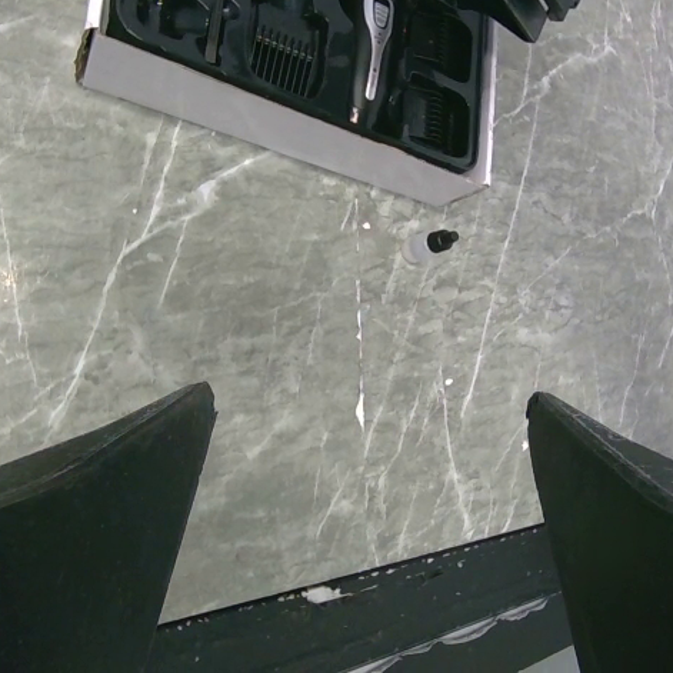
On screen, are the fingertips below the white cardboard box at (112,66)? yes
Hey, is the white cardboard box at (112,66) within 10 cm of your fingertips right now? no
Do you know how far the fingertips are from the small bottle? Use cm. 29.6
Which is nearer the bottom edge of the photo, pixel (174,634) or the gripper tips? pixel (174,634)
